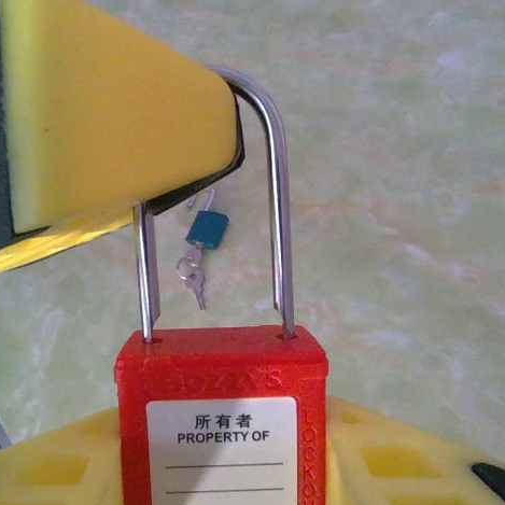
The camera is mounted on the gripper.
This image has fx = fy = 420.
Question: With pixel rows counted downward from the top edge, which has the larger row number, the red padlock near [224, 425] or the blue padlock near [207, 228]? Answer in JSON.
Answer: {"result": "the red padlock"}

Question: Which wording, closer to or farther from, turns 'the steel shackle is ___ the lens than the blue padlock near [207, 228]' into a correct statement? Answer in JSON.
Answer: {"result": "closer to"}

